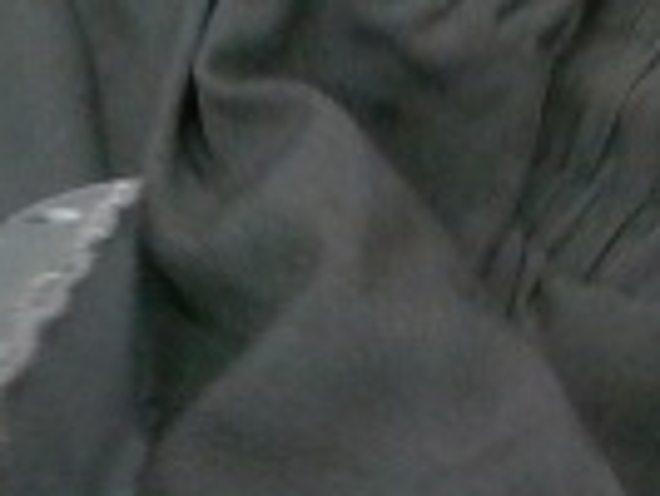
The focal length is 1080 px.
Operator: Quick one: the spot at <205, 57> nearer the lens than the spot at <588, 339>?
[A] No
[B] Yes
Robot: [A] No
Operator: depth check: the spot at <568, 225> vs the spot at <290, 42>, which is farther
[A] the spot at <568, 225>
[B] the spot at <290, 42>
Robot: [B] the spot at <290, 42>
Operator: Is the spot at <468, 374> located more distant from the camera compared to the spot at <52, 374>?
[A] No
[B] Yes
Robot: [B] Yes
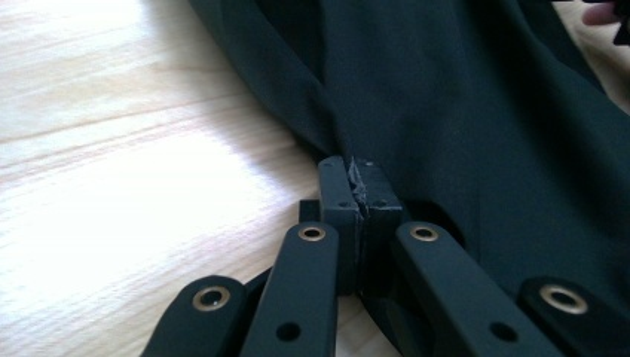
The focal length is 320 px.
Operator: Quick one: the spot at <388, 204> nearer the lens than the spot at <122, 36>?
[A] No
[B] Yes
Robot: [B] Yes
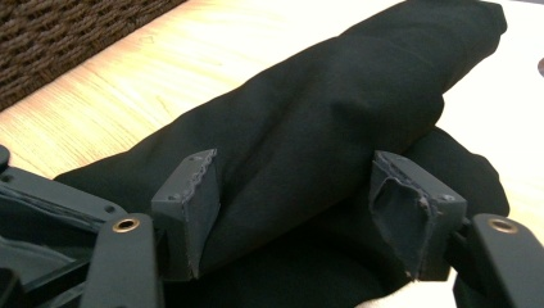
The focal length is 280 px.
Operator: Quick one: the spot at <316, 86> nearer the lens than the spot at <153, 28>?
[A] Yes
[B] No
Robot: [A] Yes
